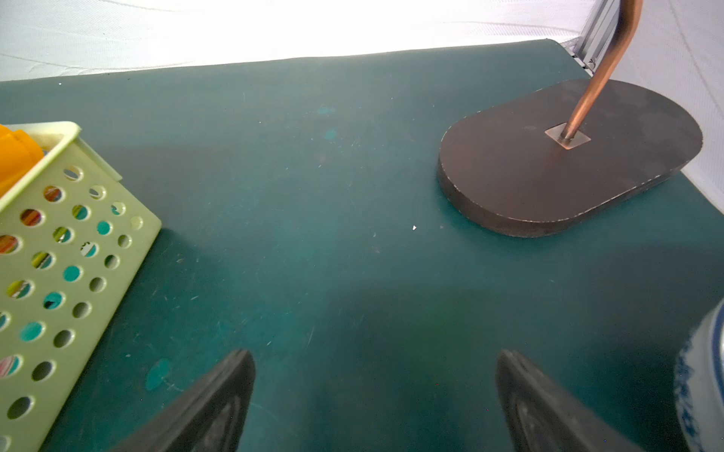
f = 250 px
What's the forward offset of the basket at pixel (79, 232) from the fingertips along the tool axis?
6.4 cm.
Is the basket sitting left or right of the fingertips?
Left.
